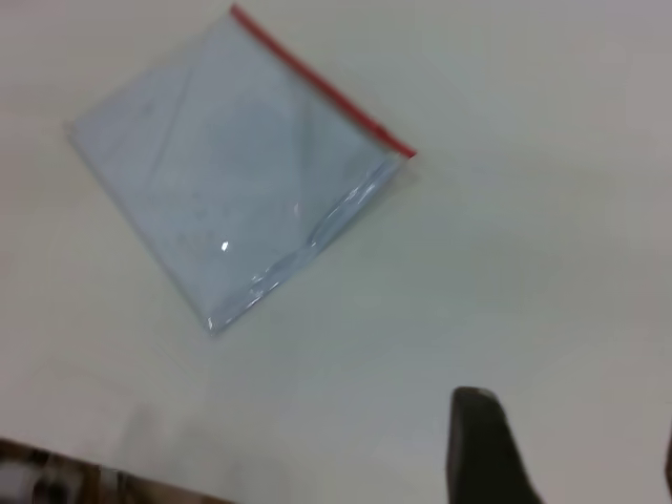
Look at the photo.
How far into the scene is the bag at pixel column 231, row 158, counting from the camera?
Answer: ~617 millimetres.
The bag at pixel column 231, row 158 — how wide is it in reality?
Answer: ~232 millimetres.
